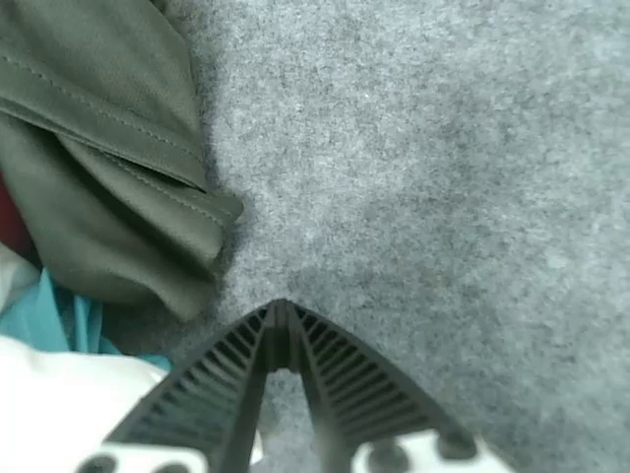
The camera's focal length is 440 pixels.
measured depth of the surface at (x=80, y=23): 131 mm
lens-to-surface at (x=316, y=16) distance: 188 mm
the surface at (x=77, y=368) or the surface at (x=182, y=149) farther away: The surface at (x=182, y=149)
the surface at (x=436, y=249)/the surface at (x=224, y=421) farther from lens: The surface at (x=436, y=249)
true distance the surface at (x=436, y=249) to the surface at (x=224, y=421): 98 mm
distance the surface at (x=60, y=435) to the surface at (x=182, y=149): 95 mm
